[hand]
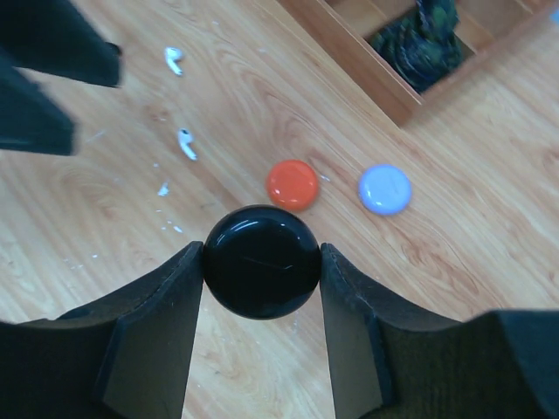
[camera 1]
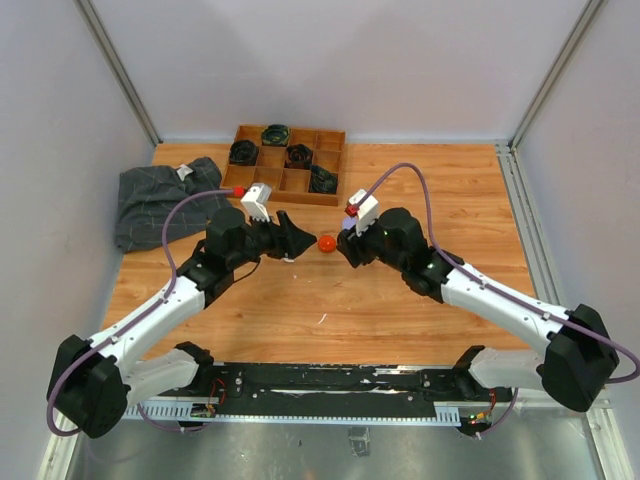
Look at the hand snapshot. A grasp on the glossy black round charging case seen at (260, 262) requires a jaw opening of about 47 mm.
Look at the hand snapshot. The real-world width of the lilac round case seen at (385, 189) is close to 50 mm.
